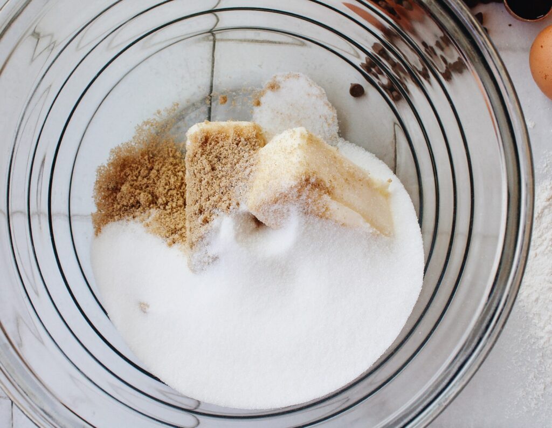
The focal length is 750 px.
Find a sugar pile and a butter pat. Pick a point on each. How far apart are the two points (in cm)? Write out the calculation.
Sugar pile: at (266, 299), depth ≈ 36.9 cm
Butter pat: at (316, 184), depth ≈ 35.6 cm
Offset across the image ≈ 6.1 cm
Depth offset = 36.9 − 35.6 = 1.3 cm
Total distance = √(offset across the image² + depth offset²) = √(6.1² + 1.3²) = 6.2 cm
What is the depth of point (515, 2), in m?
0.416
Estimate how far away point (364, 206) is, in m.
0.370
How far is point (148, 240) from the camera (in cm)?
39.1
